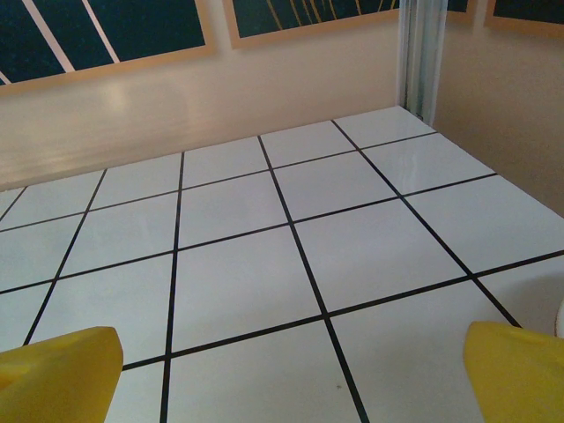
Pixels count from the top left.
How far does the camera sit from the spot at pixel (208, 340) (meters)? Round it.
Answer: Roughly 0.22 meters.
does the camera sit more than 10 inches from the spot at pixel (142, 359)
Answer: no
